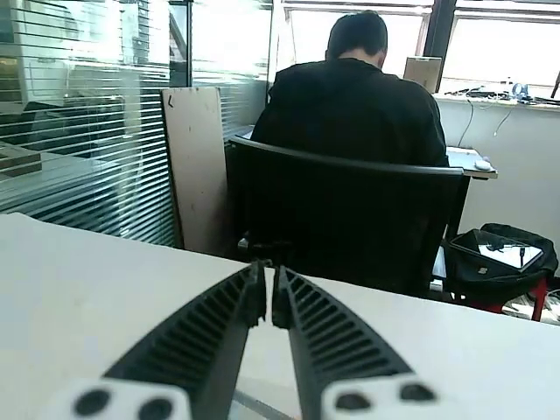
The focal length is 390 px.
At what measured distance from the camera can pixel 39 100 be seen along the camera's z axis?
3.347 feet

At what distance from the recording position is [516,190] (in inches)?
104.72

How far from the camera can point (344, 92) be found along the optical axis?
997mm

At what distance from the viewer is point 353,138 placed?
38.47 inches

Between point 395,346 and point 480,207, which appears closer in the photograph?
point 395,346

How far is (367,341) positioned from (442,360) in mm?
477

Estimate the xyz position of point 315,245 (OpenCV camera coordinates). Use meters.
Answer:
(0.066, 0.086, 0.964)

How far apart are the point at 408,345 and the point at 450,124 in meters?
2.503

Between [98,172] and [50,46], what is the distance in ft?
1.192

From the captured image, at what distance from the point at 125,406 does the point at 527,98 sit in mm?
3056

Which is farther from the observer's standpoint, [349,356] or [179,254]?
[179,254]

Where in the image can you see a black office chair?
(350,220)

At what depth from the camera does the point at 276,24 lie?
2529 mm

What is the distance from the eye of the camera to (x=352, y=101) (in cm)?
98.7

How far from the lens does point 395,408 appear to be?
72 mm

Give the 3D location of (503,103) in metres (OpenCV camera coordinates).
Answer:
(1.392, -0.691, 2.565)

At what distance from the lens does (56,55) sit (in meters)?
1.051

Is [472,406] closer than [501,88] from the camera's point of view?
Yes
